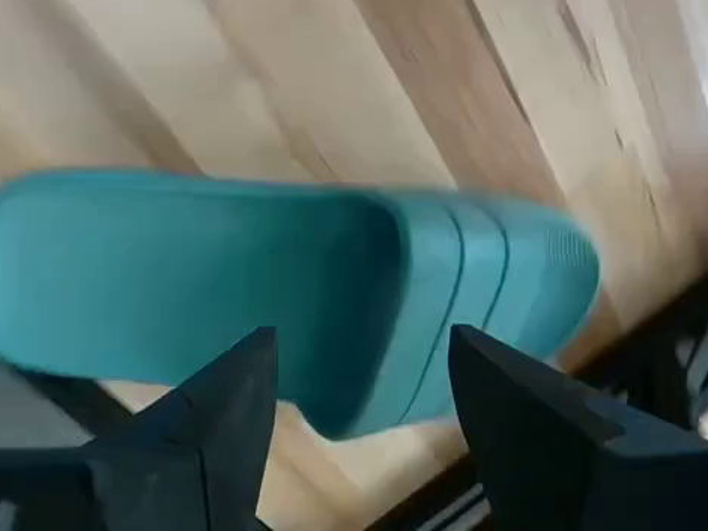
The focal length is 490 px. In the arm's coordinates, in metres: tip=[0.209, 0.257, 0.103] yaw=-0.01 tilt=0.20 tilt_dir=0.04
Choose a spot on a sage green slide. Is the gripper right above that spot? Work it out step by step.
Sage green slide: at (283, 291)
Where the gripper would land: (297, 228)
Gap right in the image ≈ -0.007 m
Gap up in the image ≈ -0.026 m
Image right, in the arm's axes = (cos(yaw), sin(yaw)) = (cos(-0.01), sin(-0.01)) = (1.000, -0.010)
Image up, in the arm's axes = (-sin(yaw), cos(yaw)) = (0.010, 1.000)
Move = gap right × image right + gap up × image up = -0.007 × (1.000, -0.010) + (-0.026) × (0.010, 1.000) = (-0.007, -0.026) m
New position = tip + move = (0.209, 0.257) + (-0.007, -0.026) = (0.202, 0.231) m
Length of the move = √((-0.007)² + (-0.026)²) = 0.027 m
Lined up (within 0.02 m)? 0.027 ≥ 0.02, so no
